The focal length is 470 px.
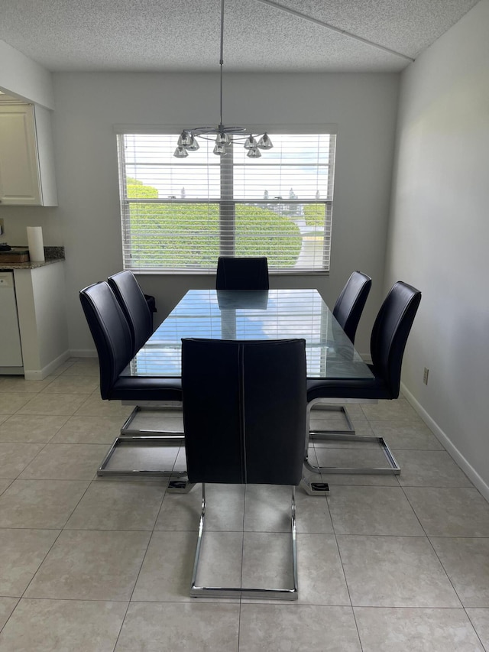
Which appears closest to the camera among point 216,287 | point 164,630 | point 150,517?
point 164,630

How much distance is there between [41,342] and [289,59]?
9.82 ft

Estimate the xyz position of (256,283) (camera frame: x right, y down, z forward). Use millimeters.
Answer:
(97, -350, 3840)

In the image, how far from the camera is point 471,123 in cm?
256

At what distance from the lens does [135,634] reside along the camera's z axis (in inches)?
60.8

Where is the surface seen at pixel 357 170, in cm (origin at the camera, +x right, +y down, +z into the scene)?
(99, -136, 410)

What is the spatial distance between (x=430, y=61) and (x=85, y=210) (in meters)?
2.98

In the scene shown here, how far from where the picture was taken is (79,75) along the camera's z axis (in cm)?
396

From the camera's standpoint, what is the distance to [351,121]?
4016 mm

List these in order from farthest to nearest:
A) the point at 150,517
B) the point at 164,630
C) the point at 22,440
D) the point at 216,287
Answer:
1. the point at 216,287
2. the point at 22,440
3. the point at 150,517
4. the point at 164,630

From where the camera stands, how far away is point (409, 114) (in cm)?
365

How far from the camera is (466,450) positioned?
101 inches

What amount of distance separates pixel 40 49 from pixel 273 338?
9.37ft

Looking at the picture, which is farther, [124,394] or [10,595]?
[124,394]

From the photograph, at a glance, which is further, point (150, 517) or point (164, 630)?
point (150, 517)

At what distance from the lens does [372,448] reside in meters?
2.81

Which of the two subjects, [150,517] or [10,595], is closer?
[10,595]

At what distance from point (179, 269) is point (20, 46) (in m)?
2.03

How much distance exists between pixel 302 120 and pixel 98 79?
1760 mm

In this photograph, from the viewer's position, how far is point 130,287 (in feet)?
9.89

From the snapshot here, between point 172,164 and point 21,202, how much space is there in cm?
132

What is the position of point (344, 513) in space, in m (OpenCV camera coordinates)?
(0.47, 0.87, 2.19)

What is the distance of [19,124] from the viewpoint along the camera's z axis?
150 inches
